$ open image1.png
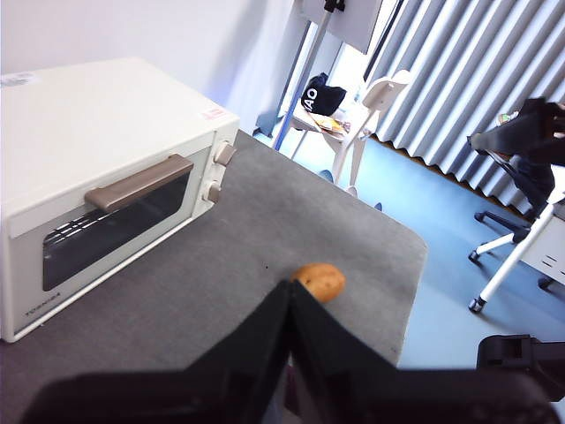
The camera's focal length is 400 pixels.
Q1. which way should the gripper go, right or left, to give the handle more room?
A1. right

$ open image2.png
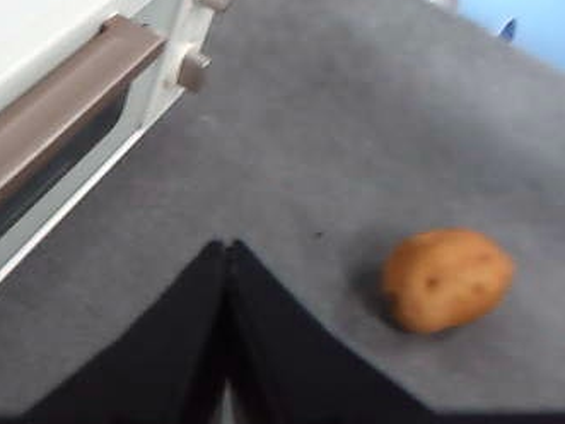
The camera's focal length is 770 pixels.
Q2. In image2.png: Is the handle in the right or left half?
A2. left

